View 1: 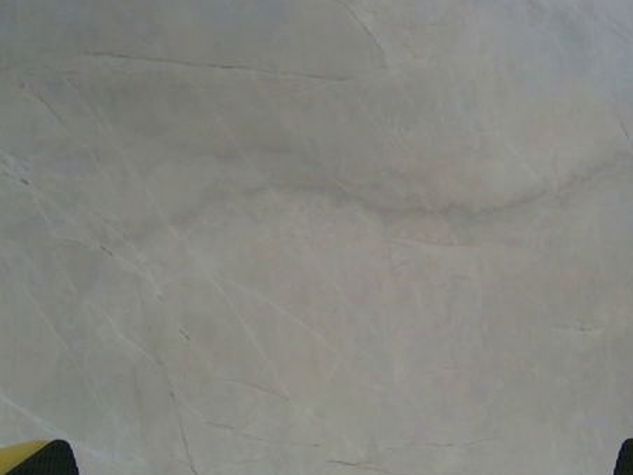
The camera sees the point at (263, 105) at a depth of 213 mm.
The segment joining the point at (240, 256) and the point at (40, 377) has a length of 77 mm.
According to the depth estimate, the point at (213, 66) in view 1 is 205 mm from the camera.
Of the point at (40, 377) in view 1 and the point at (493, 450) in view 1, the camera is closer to the point at (40, 377) in view 1.
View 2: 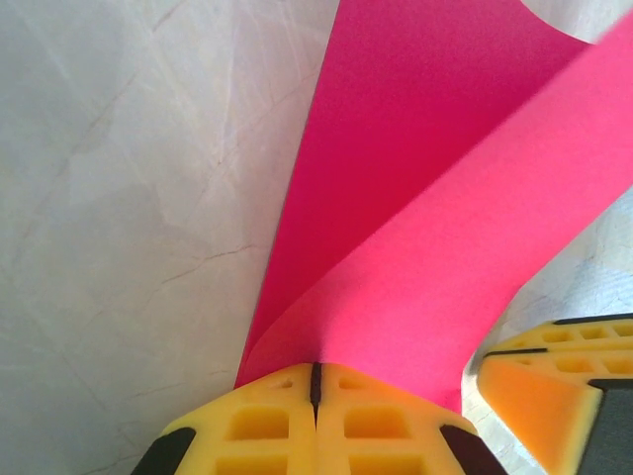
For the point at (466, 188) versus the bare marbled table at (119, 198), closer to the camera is the bare marbled table at (119, 198).
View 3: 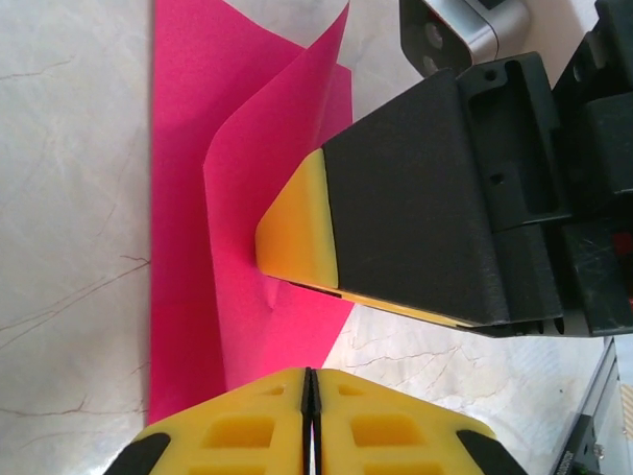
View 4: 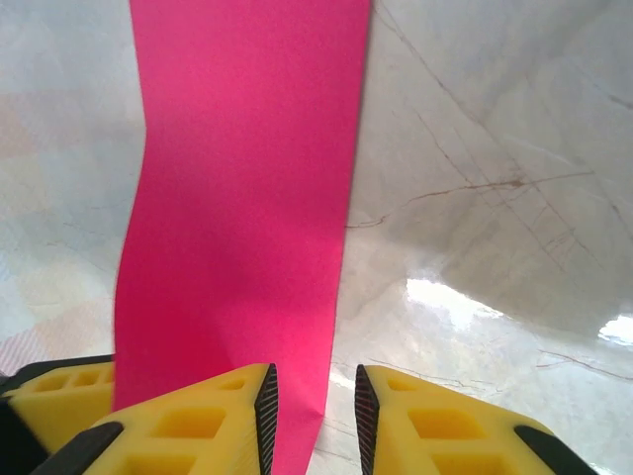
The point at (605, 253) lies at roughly 83 mm from the camera.
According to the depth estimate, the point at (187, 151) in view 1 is 200 mm from the camera.
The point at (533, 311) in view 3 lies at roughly 82 mm from the camera.
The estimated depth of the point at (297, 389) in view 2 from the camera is 76 mm.
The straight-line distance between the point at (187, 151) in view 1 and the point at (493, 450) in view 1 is 192 mm.
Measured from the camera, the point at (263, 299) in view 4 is 152 mm away.
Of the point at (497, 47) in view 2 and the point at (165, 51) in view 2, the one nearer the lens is the point at (165, 51) in view 2.
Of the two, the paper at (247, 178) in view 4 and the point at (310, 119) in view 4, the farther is the paper at (247, 178) in view 4.
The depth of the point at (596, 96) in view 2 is 119 mm.
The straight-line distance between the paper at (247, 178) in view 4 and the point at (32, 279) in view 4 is 275 mm.
